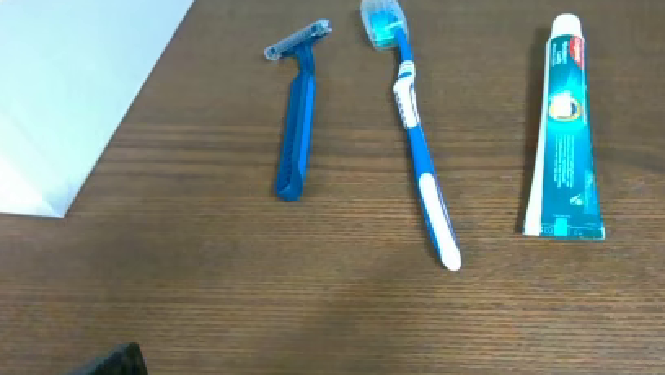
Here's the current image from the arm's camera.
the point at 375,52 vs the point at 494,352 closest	point at 494,352
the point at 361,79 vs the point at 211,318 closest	point at 211,318
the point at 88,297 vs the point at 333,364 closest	point at 333,364
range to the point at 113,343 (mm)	238
